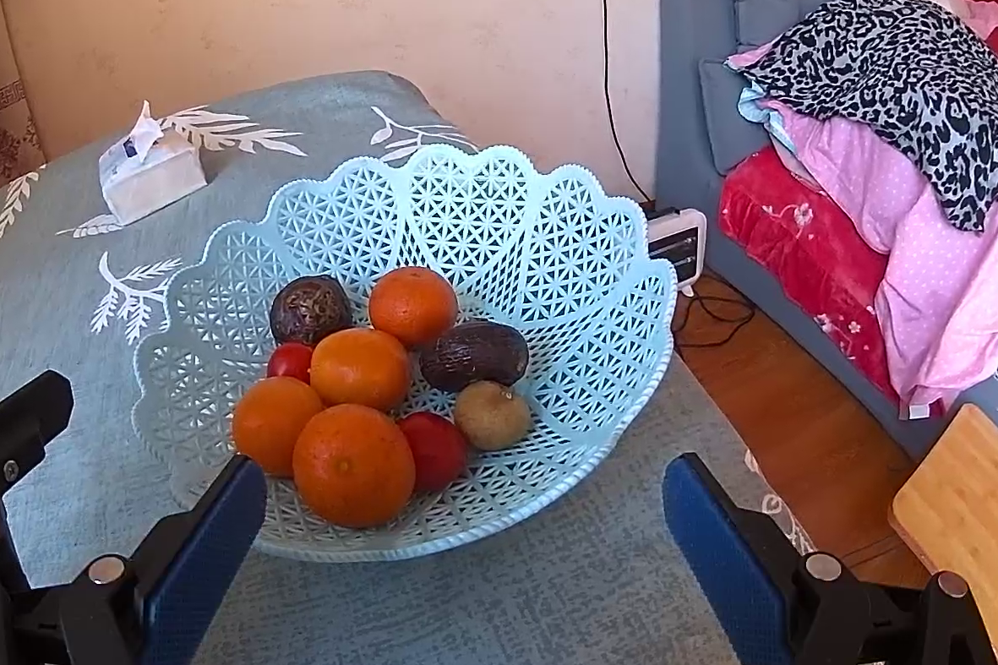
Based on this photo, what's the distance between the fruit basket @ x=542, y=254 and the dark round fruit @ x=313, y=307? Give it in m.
The distance is about 0.111 m.
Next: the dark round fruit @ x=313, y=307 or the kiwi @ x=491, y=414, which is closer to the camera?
The kiwi, it seems.
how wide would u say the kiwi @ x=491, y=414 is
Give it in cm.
It's about 2.7 cm across.
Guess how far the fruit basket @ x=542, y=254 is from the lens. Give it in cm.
About 24.6 cm.
